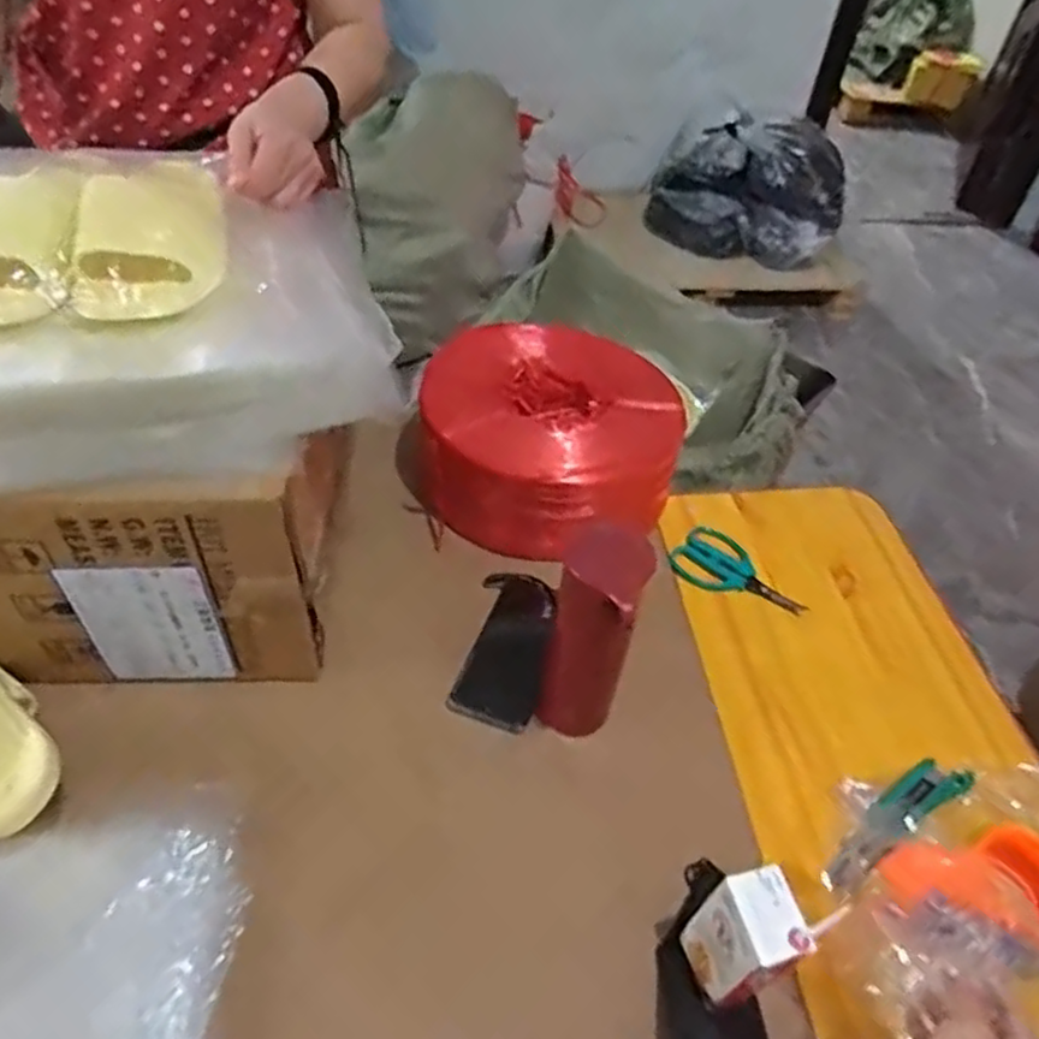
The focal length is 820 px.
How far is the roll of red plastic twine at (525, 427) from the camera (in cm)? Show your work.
Edges: (398, 441), (684, 441)
True size across the line of sight ≈ 32.0 cm
Apparent size = 684 - 398 = 286 px
Distance = focal length · true size / apparent size = 820 · 32.0 / 286 = 91.7 cm
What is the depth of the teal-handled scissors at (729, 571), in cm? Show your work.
Edges: (684, 538), (802, 613)
True size across the line of sight ≈ 15.5 cm
Apparent size = √((802 - 684)² + (613 - 538)²) = 140 px
Distance = focal length · true size / apparent size = 820 · 15.5 / 140 = 90.8 cm
